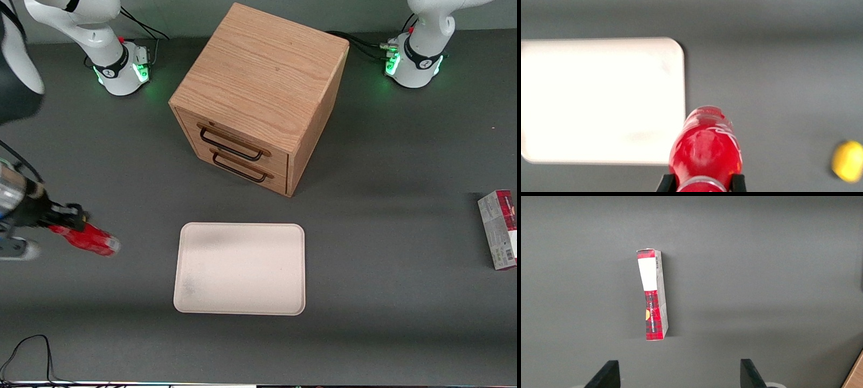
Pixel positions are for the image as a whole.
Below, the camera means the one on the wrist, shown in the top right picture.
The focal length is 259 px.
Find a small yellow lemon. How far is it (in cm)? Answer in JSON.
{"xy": [848, 161], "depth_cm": 50.6}
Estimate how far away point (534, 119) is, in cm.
56.5
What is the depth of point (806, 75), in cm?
53.2
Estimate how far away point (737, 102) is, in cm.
54.3
